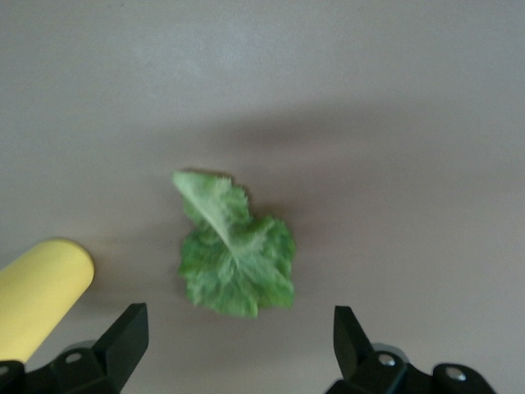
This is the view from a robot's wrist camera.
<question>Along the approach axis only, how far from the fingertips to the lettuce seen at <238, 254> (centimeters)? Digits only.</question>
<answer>14.0</answer>
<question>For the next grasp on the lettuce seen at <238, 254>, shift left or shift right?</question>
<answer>left</answer>
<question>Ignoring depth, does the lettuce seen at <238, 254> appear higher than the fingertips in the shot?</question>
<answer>yes</answer>
